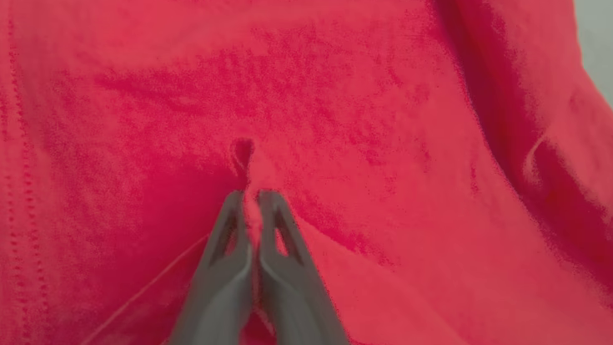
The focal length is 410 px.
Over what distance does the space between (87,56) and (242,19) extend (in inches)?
2.12

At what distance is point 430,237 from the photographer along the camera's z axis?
16.9 cm

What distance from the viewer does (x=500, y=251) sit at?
190 mm

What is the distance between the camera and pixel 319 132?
0.496 ft

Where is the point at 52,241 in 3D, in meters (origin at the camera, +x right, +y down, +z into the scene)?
(-0.069, 0.019, 0.104)

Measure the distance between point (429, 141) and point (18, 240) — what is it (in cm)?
14.6

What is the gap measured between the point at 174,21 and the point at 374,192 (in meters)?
0.097

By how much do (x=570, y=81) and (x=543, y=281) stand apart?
0.303 ft

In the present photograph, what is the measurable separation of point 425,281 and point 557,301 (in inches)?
3.44

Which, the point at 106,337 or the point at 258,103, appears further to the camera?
the point at 258,103

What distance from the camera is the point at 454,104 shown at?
0.575 ft

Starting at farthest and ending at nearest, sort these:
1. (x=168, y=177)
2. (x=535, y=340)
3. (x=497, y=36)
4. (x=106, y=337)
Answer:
1. (x=535, y=340)
2. (x=497, y=36)
3. (x=168, y=177)
4. (x=106, y=337)

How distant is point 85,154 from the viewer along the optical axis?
0.372 feet

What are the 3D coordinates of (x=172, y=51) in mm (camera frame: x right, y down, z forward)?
(-44, -40, 130)

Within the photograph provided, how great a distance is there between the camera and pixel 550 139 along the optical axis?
17.7 cm

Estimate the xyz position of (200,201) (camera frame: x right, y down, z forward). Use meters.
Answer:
(-0.033, 0.009, 0.125)

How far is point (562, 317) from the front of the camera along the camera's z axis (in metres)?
0.203

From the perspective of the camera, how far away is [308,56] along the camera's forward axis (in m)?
0.148

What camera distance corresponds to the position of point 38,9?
0.388ft

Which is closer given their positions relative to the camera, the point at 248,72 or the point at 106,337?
the point at 106,337

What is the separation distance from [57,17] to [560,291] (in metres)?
0.241

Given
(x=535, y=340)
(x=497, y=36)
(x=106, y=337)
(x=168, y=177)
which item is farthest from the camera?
(x=535, y=340)

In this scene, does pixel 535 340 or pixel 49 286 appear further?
pixel 535 340
